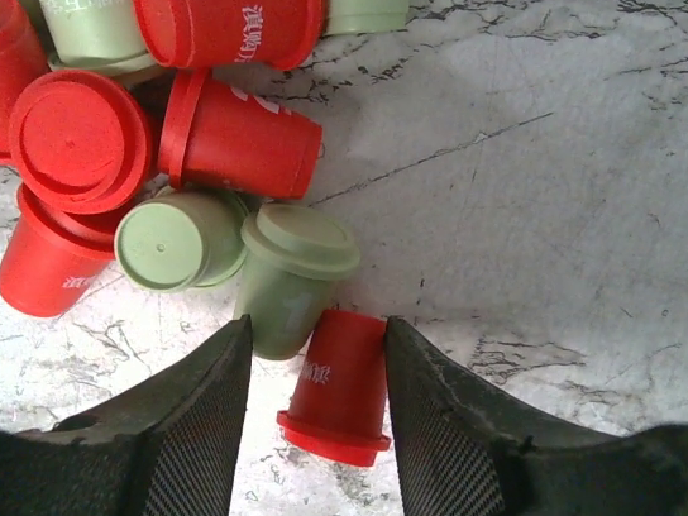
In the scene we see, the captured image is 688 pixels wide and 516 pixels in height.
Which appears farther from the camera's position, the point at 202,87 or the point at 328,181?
the point at 328,181

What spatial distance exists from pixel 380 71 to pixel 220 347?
99 millimetres

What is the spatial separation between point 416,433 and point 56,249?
110 mm

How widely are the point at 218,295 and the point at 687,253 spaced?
16.1 cm

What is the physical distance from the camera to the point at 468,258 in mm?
171

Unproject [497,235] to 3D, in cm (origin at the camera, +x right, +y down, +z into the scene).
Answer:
(5.2, -0.7, 16.9)

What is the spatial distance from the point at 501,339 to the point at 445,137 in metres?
0.07

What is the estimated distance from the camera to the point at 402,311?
0.17 metres

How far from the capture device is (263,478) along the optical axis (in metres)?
0.19

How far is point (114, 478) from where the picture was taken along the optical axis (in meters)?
0.05

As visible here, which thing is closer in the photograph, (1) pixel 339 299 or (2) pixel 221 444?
(2) pixel 221 444

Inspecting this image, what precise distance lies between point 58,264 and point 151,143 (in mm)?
48

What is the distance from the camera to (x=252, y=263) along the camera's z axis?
0.14 meters

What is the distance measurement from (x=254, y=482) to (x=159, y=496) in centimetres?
13.7

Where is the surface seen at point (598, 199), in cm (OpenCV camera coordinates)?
(8.4, -1.9, 16.7)

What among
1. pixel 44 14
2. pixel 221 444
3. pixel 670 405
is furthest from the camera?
pixel 670 405

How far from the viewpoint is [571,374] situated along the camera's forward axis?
0.591 feet

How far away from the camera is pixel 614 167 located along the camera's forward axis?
0.16m

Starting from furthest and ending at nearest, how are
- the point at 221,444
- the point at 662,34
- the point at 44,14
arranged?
the point at 662,34, the point at 44,14, the point at 221,444

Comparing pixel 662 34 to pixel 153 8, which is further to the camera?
pixel 662 34

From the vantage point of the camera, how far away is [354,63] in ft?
0.52

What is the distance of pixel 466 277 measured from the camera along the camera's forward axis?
0.17 metres

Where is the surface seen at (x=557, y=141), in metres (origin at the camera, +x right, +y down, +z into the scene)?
(0.068, -0.038, 0.163)
